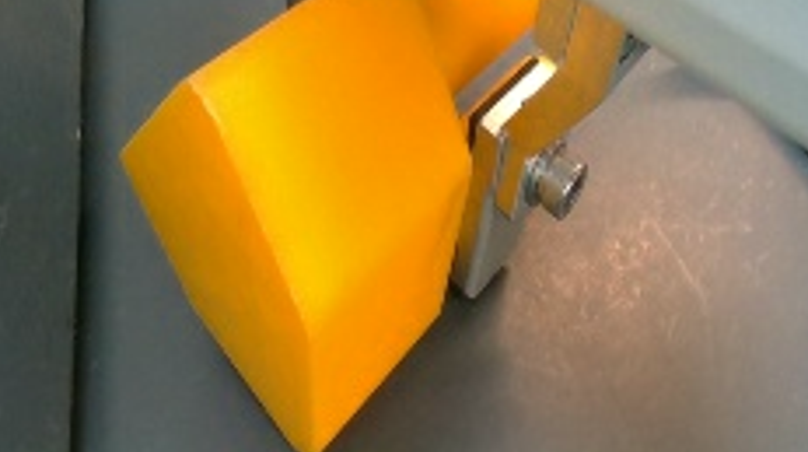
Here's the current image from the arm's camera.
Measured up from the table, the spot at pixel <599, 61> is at 5.1 centimetres.
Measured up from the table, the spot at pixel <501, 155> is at 3.2 centimetres.
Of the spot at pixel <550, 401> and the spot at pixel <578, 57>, the spot at pixel <550, 401> is lower.
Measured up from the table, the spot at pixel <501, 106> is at 3.6 centimetres.
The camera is 11.8 centimetres above the table.
